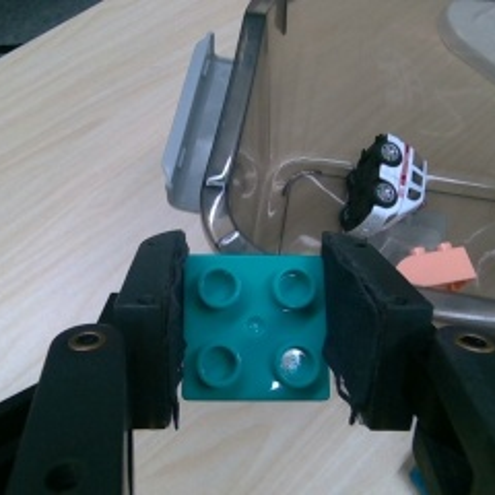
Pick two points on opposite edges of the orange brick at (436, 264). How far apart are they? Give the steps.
Physical size: about 4.0 cm
Endpoints: (399, 262), (473, 267)
Apparent size = sqrt((473 - 399)^2 + (267 - 262)^2) = 74 px
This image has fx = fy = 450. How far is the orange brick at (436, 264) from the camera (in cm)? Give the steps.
Distance from the camera = focal length * physical size / apparent size = 450 * 4.0 / 74 = 24.3 cm
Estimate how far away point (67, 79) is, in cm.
36.6
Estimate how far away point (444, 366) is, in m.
0.07
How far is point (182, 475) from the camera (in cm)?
24.6
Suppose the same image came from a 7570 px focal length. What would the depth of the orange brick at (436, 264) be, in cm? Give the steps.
Distance from the camera = focal length * physical size / apparent size = 7570 * 4.0 / 74 = 409.2 cm
